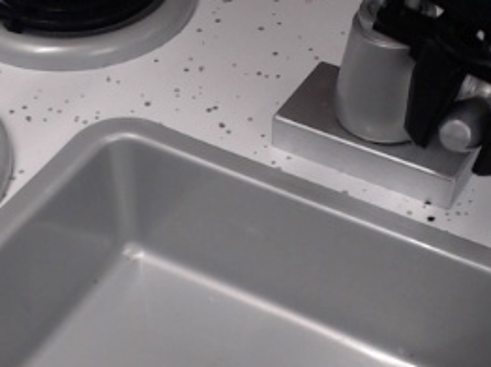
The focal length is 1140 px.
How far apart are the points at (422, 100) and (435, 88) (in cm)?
0.9
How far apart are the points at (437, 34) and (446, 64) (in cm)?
1.2
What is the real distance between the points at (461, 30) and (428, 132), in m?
0.05
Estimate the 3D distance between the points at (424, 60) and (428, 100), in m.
0.02
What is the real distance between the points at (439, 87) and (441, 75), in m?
0.005
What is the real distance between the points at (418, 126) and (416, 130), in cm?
0.2
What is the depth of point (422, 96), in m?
0.44
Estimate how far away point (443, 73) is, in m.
0.43
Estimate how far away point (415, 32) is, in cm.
43.7
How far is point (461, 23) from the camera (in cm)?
42.9
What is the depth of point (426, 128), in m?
0.45
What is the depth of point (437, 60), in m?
0.43
